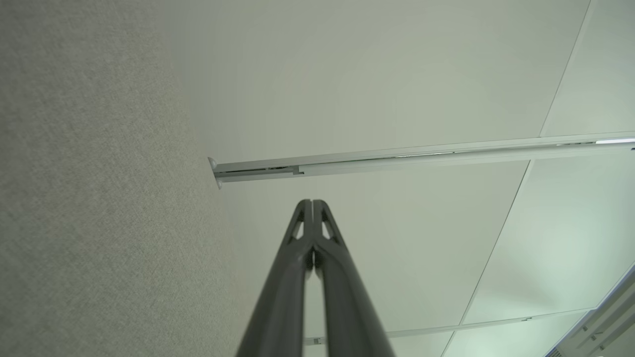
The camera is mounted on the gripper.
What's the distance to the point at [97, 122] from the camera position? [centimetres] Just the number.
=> 17.1
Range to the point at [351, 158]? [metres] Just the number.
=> 0.754
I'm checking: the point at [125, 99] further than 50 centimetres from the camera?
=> no
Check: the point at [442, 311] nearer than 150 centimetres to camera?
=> yes
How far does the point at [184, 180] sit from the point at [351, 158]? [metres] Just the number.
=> 0.540
